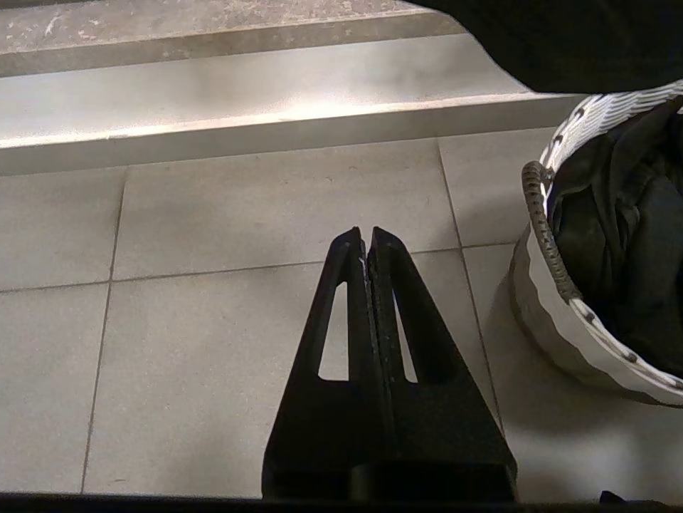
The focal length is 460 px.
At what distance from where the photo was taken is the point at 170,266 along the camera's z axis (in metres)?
0.77

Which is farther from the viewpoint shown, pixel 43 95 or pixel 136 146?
pixel 136 146

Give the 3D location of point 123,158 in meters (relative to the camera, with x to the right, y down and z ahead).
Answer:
(-0.401, -0.180, 0.841)

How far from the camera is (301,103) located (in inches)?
30.96

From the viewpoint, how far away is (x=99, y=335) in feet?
2.35

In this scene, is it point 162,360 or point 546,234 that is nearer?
point 546,234

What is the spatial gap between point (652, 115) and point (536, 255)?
0.724ft

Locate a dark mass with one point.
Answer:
(615, 35)

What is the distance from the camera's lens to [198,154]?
0.85m

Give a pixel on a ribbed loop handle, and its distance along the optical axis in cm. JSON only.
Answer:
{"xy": [544, 228], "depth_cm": 36.9}

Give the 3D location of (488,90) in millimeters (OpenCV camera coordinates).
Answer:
(253, -285, 810)

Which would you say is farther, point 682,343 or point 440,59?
point 440,59

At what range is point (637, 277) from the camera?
426 millimetres

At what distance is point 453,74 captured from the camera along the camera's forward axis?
2.516ft

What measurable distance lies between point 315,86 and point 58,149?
468mm

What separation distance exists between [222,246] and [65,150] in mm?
336

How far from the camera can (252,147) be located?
855mm

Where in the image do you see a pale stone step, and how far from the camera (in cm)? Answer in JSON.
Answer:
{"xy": [154, 107], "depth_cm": 75.5}

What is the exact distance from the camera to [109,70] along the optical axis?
2.225 ft

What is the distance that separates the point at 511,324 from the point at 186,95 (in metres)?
0.62
